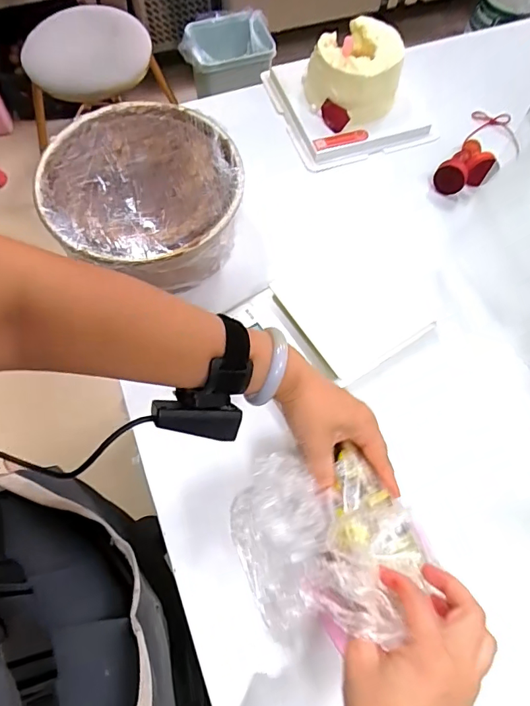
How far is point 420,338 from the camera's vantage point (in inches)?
20.74

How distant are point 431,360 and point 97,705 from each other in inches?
17.19

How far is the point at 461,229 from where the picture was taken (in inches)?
23.23

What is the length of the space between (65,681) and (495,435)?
46.8cm

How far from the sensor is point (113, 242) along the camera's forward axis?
1.528 feet

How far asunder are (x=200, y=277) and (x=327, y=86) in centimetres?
32.2

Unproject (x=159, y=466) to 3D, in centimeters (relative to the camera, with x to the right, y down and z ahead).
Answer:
(-10.1, 10.9, 44.0)

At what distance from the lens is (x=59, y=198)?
479mm

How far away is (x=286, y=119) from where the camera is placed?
670mm

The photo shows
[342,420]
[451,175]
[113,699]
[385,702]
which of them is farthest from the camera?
[451,175]

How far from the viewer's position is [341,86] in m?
0.61

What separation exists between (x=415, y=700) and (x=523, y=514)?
300 millimetres

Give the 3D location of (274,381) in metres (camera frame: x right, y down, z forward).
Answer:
(0.007, 0.022, 0.360)

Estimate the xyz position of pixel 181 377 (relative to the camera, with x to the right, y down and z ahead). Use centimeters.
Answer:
(-6.0, 1.7, 32.8)

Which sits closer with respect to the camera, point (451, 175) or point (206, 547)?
point (206, 547)

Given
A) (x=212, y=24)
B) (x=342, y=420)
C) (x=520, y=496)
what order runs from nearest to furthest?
(x=342, y=420), (x=520, y=496), (x=212, y=24)

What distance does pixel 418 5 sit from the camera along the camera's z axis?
200.5cm

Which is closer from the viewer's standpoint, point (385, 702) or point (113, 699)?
point (385, 702)

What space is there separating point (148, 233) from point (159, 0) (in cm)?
145.5

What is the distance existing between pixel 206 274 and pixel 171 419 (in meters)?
0.23

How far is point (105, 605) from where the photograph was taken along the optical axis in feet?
1.11

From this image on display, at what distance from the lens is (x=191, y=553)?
0.45 m
